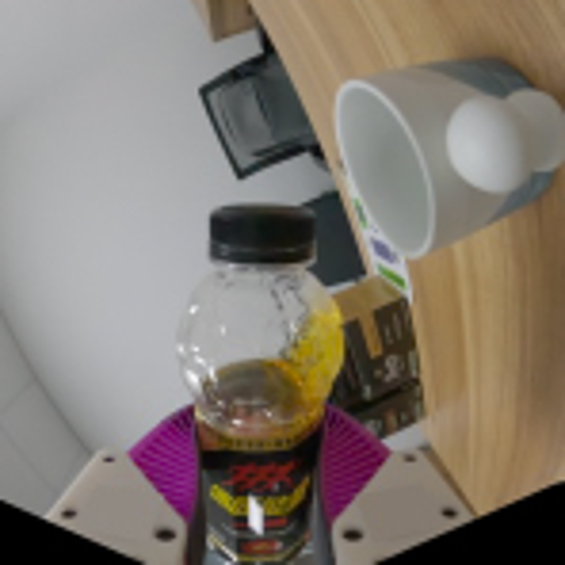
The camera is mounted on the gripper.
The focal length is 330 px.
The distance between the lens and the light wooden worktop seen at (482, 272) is 23 cm.
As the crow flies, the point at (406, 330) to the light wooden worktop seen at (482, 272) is 23 cm.
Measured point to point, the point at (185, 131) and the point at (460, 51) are 158 cm apart.
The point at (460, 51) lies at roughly 14 cm from the camera.
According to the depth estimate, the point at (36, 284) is 158 cm from the camera.
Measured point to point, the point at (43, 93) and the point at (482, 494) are 235 cm apart.
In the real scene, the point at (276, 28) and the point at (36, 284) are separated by 191 cm, point to point.
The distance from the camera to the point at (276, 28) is 40 cm.
